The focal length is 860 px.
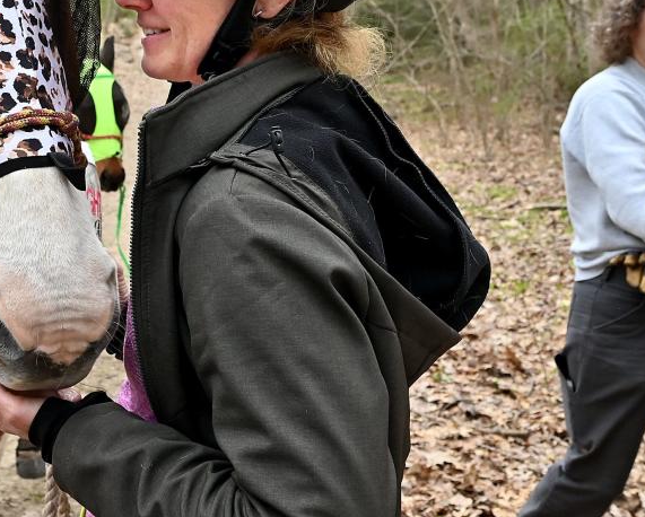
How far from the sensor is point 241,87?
4.40 ft

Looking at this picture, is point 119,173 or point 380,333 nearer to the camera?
point 380,333

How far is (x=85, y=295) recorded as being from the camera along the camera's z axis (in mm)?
1433

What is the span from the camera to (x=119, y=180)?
208 inches

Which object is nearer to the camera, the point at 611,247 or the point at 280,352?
the point at 280,352

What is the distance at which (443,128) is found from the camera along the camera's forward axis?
14.7 m

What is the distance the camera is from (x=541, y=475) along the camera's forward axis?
4.82 m

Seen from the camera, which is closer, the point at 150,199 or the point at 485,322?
the point at 150,199

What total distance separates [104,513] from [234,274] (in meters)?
0.43

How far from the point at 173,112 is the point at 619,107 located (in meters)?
2.27

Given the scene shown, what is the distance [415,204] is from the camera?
146 centimetres

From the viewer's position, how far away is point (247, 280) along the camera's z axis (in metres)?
1.14

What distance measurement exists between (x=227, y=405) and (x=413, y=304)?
0.33 meters

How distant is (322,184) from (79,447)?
548 mm

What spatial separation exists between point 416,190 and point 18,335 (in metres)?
0.72

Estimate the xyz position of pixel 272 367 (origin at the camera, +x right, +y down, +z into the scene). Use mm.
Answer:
(-65, 141, 1131)

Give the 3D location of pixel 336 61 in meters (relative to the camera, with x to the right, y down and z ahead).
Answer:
(0.02, -0.34, 1.48)

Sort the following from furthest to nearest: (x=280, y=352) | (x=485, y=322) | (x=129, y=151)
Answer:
(x=129, y=151) → (x=485, y=322) → (x=280, y=352)

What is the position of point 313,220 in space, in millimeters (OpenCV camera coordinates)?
(-13, -53, 1181)

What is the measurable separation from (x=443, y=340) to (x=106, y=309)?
22.2 inches

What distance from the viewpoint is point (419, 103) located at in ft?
53.4

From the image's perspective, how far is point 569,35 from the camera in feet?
40.1

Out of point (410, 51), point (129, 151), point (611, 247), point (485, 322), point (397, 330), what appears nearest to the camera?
point (397, 330)
